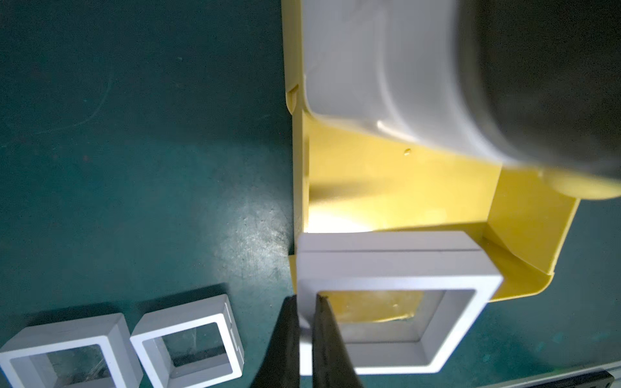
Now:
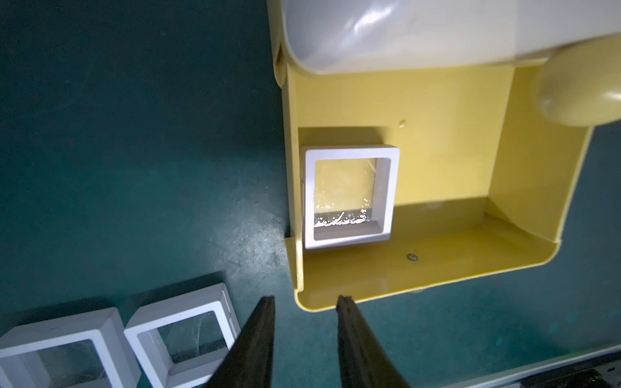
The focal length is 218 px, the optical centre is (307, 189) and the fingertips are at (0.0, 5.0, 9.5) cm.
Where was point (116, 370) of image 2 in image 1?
[121, 372]
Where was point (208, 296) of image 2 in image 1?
[211, 307]
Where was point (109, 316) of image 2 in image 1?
[116, 322]
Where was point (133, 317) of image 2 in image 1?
[139, 324]
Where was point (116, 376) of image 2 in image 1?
[120, 378]
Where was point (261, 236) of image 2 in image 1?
[264, 252]
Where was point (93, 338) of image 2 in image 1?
[100, 343]
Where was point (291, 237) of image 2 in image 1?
[294, 254]
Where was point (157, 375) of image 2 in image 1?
[159, 377]
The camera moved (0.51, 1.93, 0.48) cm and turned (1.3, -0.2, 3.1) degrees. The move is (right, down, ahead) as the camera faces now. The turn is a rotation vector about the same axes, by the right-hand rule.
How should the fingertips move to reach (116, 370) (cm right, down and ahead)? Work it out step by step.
In image 1: (121, 372)
Lens distortion: small
Corrected for the turn = (121, 372) rotated by (-1.3, 0.2, -3.1) degrees = (129, 390)
Parallax in y = 390 - 370 = 20 px
Pixels from centre = 390 - 189 = 201 px
Depth = (focal length × move down - pixels from centre × move ahead) / parallax = (218 × 1.93 - 201 × 0.48) / 20 = (420.74 - 96.48) / 20 = 324.26 / 20 = 16.2 cm
Right of the camera ≈ -14.3 cm
Down from the camera ≈ 12.7 cm
Offset = (right, down, depth) - fingertips = (-14.3, 12.7, 16.2) - (0.0, 5.0, 9.5) = (-14.3, 7.7, 6.7) cm
Is that point where the fingertips would close? no
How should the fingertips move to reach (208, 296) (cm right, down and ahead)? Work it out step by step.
In image 1: (211, 307)
Lens distortion: small
Corrected for the turn = (211, 307) rotated by (-1.3, 0.2, -3.1) degrees = (217, 318)
Parallax in y = 318 - 296 = 22 px
Pixels from centre = 318 - 189 = 129 px
Depth = (focal length × move down - pixels from centre × move ahead) / parallax = (218 × 1.93 - 129 × 0.48) / 22 = (420.74 - 61.92) / 22 = 358.82 / 22 = 16.3 cm
Right of the camera ≈ -7.5 cm
Down from the camera ≈ 7.6 cm
Offset = (right, down, depth) - fingertips = (-7.5, 7.6, 16.3) - (0.0, 5.0, 9.5) = (-7.5, 2.6, 6.8) cm
Is that point where the fingertips would close? no
